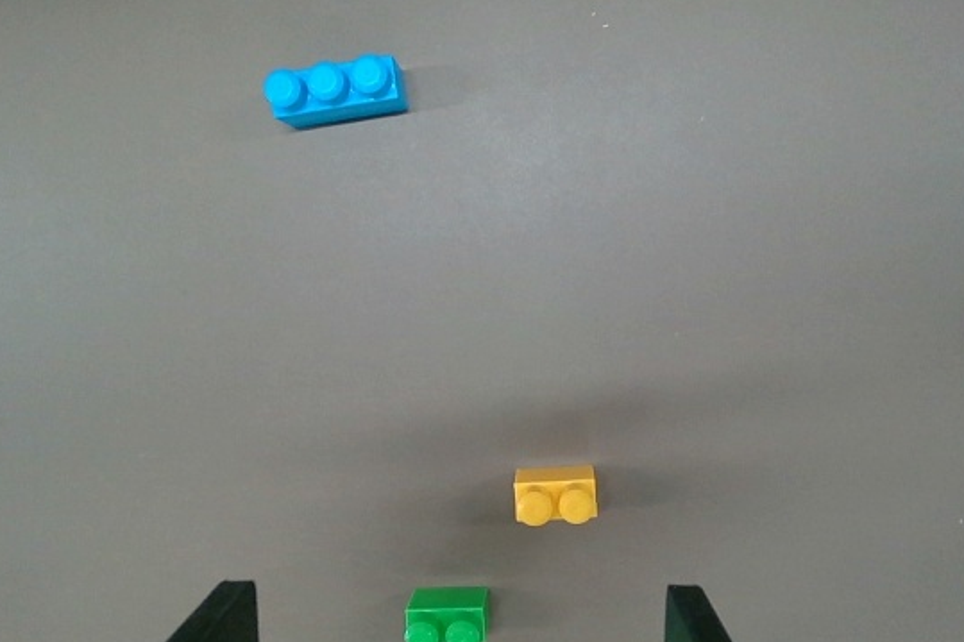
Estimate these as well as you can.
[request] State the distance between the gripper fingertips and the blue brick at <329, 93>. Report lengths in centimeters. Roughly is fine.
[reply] 42 cm away.
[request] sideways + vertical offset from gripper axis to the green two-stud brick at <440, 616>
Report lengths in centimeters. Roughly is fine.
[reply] To center the green two-stud brick at <440, 616> on the tool axis, the gripper moves 4 cm to the left and 19 cm down.
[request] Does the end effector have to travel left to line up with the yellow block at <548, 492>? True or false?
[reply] False.
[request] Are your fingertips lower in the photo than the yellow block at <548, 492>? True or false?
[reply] True.
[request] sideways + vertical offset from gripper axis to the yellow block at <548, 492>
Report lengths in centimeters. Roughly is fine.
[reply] The sideways and vertical offset from the gripper's axis to the yellow block at <548, 492> is 4 cm to the right and 9 cm down.
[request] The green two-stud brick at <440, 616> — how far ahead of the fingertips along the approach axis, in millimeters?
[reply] 363 mm from the fingertips.
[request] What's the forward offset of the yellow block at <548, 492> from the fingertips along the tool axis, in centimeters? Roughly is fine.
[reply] I'd say 36 cm.
